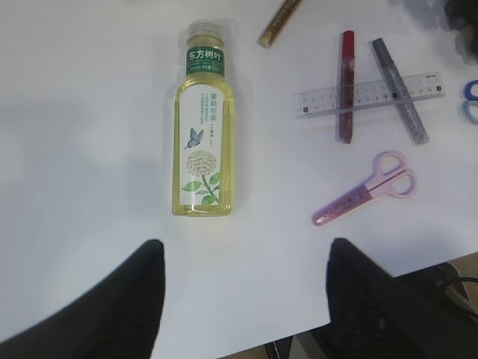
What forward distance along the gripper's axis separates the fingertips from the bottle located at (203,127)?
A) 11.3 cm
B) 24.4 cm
B)
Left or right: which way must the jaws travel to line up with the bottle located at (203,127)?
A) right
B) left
B)
